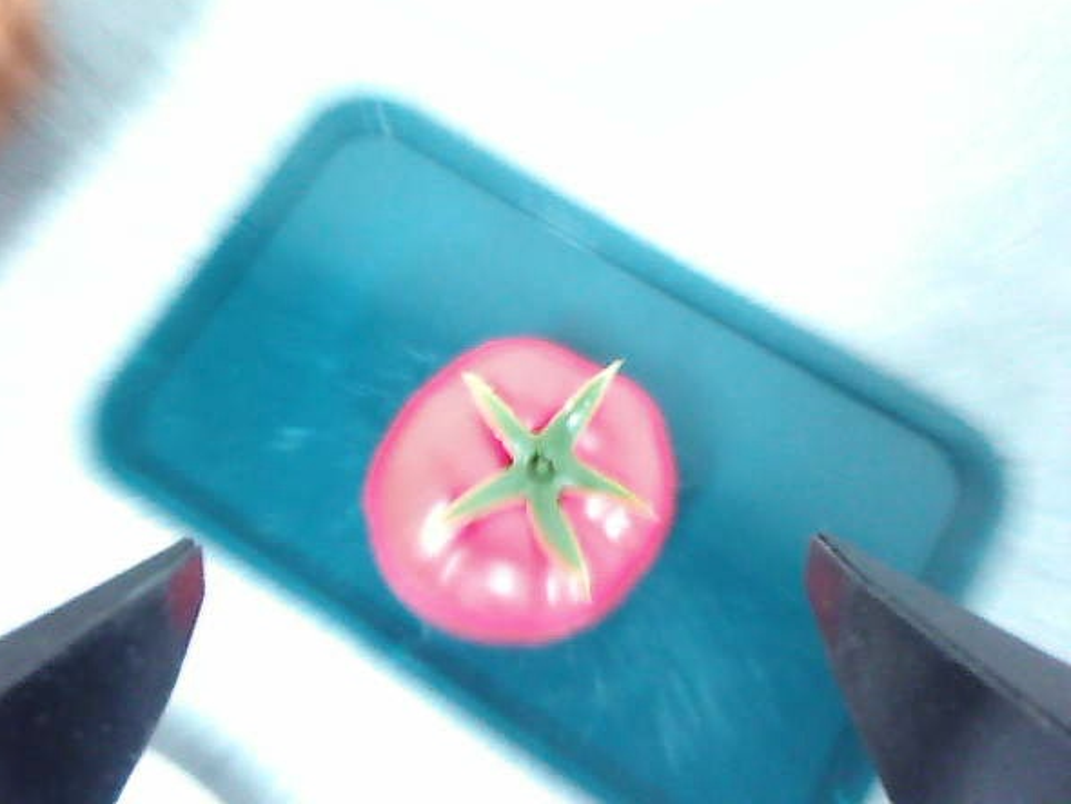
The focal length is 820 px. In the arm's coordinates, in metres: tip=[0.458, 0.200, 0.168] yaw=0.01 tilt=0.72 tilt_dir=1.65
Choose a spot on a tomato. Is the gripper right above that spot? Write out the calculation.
Tomato: at (521, 490)
Going straight down, the gripper lands at: (522, 599)
Gap right in the picture ~ 0.000 m
Gap up in the picture ~ 0.023 m
Picture right, in the arm's axes = (cos(yaw), sin(yaw)) = (cos(0.01), sin(0.01)) = (1.000, 0.010)
Picture up, in the arm's axes = (-sin(yaw), cos(yaw)) = (-0.010, 1.000)
Move = gap right * picture right + gap up * picture up = 0.000 * (1.000, 0.010) + 0.023 * (-0.010, 1.000) = (0.000, 0.023) m
New position = tip + move = (0.458, 0.200) + (0.000, 0.023) = (0.458, 0.223) m
Length of the move = sqrt(0.000**2 + 0.023**2) = 0.023 m
Lined up (within 0.02 m)? 0.023 >= 0.02, so no
